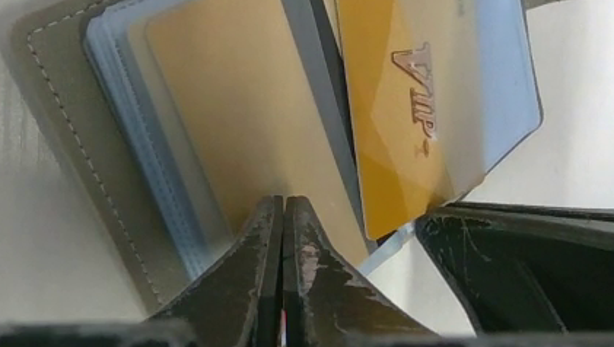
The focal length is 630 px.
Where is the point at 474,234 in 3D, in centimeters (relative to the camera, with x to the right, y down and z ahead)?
(4.5, 1.6, 17.3)

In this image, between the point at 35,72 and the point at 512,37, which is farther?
the point at 512,37

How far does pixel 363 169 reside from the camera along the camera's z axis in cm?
16.9

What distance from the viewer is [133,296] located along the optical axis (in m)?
0.140

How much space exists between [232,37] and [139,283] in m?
0.058

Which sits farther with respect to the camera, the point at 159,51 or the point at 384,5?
the point at 384,5

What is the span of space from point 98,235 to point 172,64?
0.130 ft

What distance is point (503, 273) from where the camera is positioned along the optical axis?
0.167 m

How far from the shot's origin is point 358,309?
8.3cm

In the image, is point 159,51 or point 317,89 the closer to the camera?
point 159,51

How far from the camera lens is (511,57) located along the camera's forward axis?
204 millimetres

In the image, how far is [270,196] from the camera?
145 millimetres

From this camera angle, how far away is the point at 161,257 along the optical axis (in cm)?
14.0

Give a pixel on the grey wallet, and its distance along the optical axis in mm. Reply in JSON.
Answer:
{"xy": [50, 72], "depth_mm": 120}

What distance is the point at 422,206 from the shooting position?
0.186m

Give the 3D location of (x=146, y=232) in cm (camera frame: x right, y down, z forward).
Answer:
(-3.5, 1.3, 13.7)

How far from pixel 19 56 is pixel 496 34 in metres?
0.141

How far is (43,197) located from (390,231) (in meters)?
0.095
